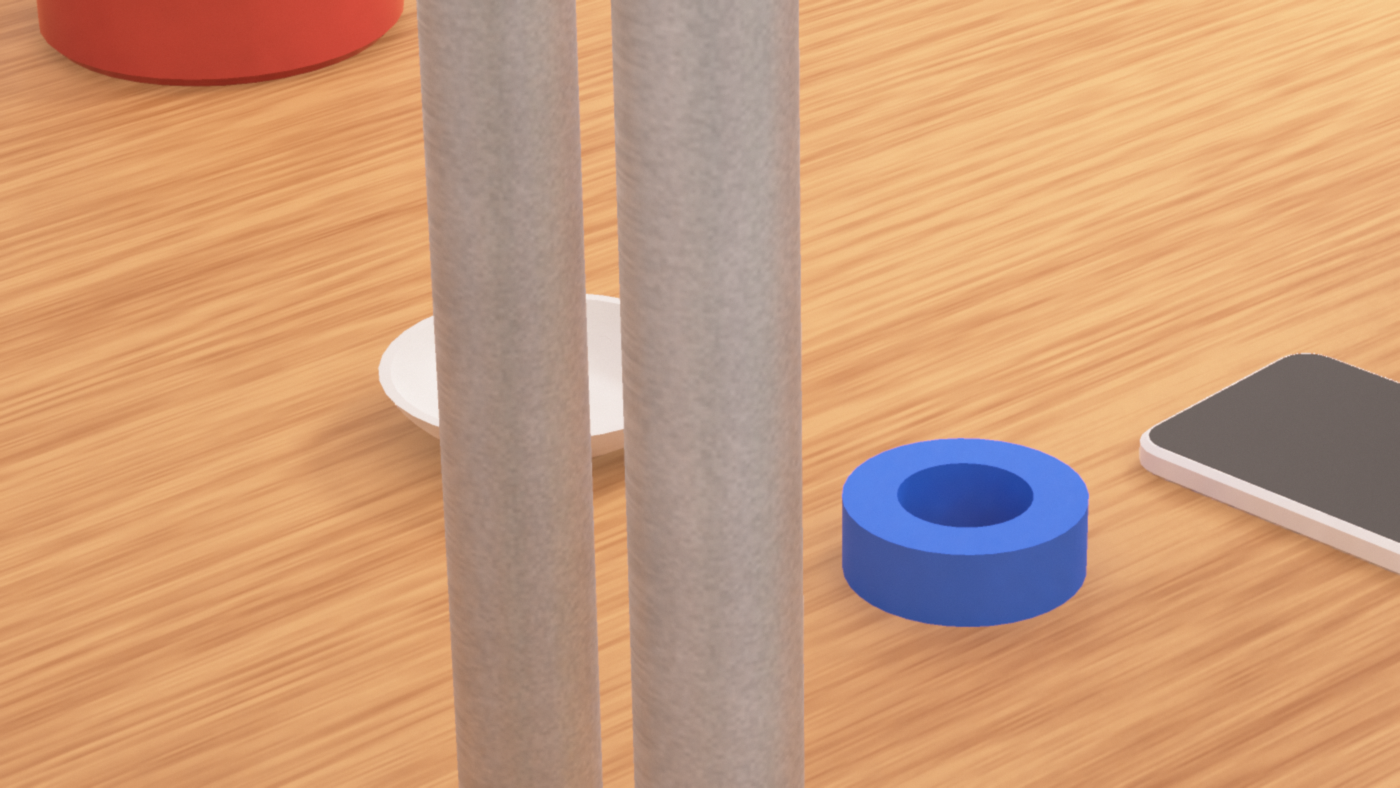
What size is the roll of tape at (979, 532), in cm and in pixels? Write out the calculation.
True span ≈ 5.7 cm
Opposite edges: (842, 532), (1087, 532)
Apparent span = 1087 - 842 = 245 px
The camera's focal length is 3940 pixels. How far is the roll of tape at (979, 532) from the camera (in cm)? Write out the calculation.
Distance = focal length * true span / apparent span = 3940 * 5.7 / 245 = 91.7 cm
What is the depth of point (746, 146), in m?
0.561
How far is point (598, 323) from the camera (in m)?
1.024
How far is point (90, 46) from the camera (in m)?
1.210
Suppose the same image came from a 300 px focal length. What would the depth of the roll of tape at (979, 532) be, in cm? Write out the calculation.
Distance = focal length * true span / apparent span = 300 * 5.7 / 245 = 7.0 cm
